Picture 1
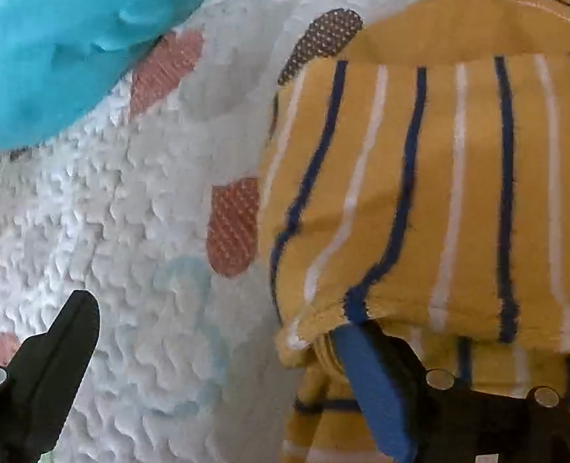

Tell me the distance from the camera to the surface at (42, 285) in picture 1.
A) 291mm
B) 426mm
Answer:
A)
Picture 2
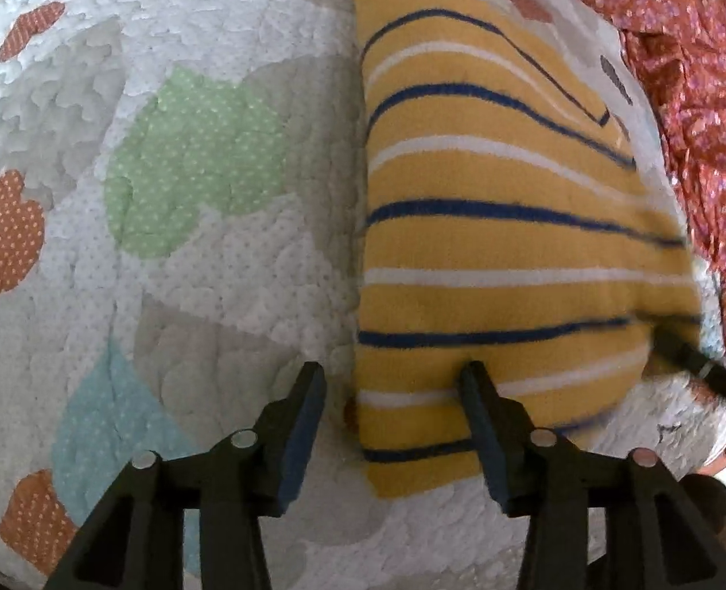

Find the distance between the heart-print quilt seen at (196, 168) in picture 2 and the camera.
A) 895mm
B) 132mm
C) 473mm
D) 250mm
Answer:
B)
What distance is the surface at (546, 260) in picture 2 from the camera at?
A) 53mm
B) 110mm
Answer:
B)
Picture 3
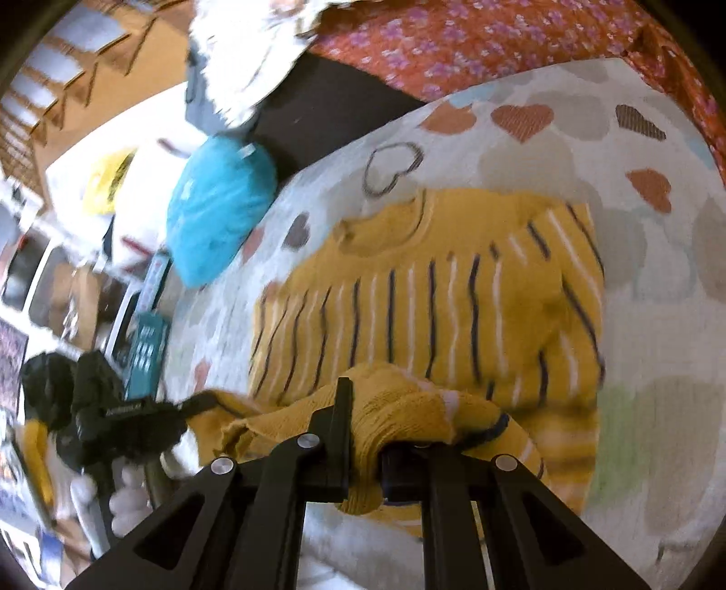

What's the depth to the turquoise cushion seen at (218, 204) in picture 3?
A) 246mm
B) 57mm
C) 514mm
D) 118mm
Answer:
C)
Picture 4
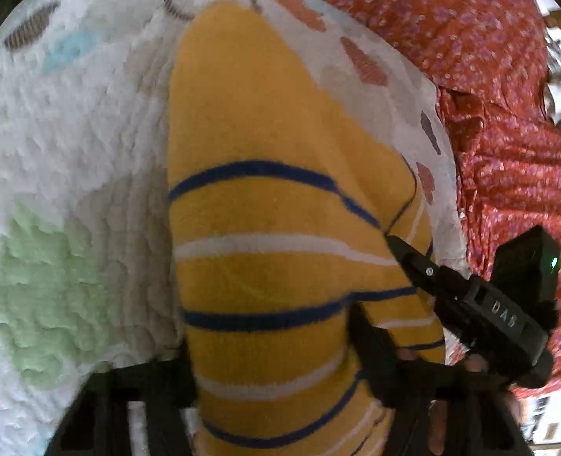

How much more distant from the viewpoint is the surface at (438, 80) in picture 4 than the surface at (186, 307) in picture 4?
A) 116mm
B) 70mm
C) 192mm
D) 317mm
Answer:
D)
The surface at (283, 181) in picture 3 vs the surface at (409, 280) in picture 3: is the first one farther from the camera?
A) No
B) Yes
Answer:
B)
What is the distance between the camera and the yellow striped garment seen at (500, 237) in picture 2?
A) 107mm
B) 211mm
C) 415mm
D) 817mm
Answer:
A)
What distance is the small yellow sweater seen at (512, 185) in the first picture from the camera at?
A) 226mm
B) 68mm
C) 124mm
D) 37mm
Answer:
C)
